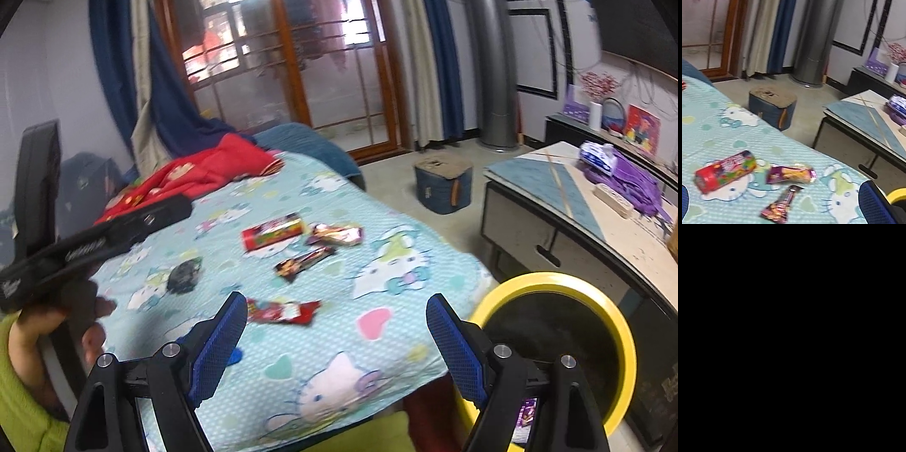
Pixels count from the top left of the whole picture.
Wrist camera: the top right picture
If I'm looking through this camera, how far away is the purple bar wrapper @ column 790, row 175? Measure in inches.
12.3 in

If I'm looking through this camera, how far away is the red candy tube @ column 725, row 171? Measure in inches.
11.3 in

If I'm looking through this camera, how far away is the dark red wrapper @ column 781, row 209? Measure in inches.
10.5 in

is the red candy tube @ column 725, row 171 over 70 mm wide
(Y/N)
N

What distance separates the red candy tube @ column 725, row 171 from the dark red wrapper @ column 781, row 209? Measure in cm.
9.3 cm

